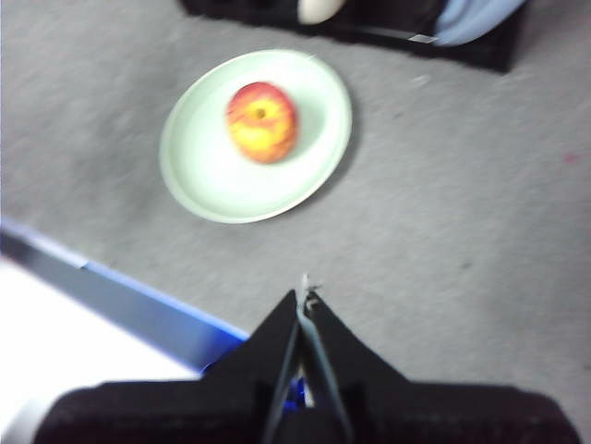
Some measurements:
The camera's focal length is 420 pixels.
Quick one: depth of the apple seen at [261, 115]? 39.0 centimeters
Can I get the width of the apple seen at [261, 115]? 6.7 centimeters
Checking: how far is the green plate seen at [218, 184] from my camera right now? 44.1 centimeters
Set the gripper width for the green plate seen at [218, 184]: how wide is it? 20.9 centimeters
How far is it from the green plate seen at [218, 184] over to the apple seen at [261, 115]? 9.4 centimeters
